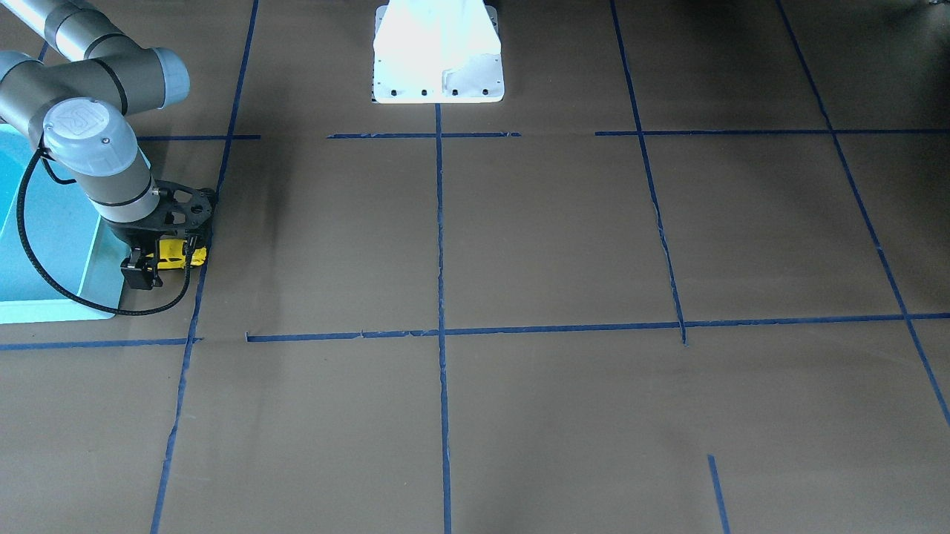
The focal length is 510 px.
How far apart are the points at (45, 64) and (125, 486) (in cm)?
55.8
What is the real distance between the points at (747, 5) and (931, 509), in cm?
106.2
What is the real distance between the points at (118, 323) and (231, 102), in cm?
46.4
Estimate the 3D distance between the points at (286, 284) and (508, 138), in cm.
49.4
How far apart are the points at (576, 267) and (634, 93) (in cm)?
42.9
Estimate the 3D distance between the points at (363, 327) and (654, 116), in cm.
70.9
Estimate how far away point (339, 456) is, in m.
0.750
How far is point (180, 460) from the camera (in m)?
0.742
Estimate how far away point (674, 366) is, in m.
0.826
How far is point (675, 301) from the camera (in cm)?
87.7
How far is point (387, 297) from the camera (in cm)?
85.5
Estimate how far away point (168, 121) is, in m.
0.978
